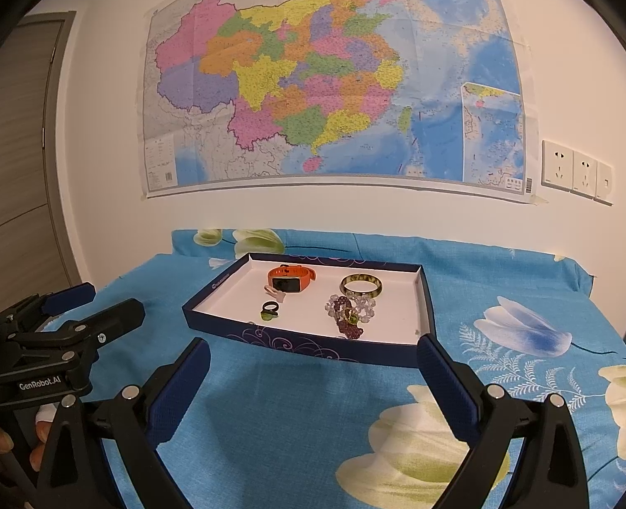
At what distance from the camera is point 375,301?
1.104 ft

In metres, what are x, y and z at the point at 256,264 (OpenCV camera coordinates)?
(-0.100, 0.017, 0.445)

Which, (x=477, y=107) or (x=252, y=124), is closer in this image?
(x=477, y=107)

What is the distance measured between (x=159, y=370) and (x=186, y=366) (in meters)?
0.011

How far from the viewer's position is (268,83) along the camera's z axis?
412mm

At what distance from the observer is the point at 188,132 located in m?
0.502

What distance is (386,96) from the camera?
1.202 ft

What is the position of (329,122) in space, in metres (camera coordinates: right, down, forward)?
(0.030, -0.238, 0.414)

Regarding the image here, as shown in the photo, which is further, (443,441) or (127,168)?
(127,168)

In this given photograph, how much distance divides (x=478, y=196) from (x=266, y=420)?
0.463 m

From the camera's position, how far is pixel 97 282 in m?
0.933

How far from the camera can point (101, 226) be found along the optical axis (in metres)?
0.753

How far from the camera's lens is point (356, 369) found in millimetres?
229

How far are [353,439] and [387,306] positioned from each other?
194 millimetres

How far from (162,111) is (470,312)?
77.9cm

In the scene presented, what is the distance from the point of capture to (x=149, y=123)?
0.523 meters

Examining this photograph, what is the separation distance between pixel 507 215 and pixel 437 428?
403mm

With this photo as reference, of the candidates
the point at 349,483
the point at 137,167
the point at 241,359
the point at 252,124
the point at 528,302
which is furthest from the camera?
the point at 137,167

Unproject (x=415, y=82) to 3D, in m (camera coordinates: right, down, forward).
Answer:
(0.175, -0.299, 0.340)

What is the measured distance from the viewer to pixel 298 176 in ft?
1.547

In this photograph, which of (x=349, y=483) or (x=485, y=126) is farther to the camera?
(x=485, y=126)

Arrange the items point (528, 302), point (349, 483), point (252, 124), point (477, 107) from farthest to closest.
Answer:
point (252, 124), point (477, 107), point (528, 302), point (349, 483)

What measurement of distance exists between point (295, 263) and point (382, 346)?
23.7 centimetres
